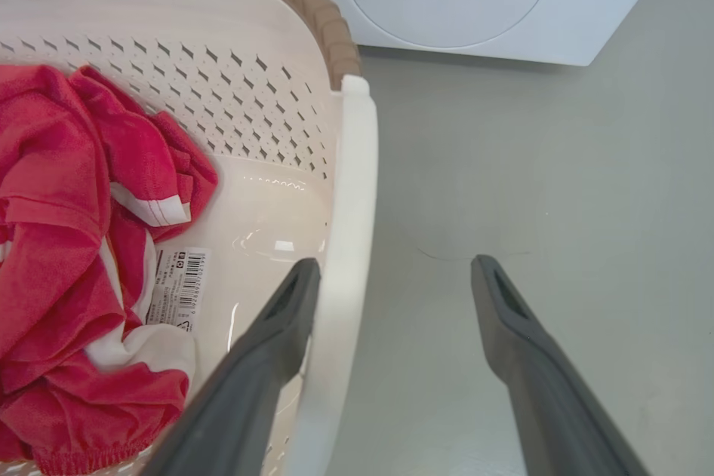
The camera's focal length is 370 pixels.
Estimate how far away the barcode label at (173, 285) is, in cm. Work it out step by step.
Real span ≈ 2.6 cm
Edges: (156, 282), (200, 291)
Apparent span = √((200 - 156)² + (291 - 282)²) = 45 px
Depth = focal length × real span / apparent span = 370 × 2.6 / 45 = 21.4 cm
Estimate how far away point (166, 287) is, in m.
0.22
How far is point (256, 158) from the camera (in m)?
0.24
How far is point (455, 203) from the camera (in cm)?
24.5
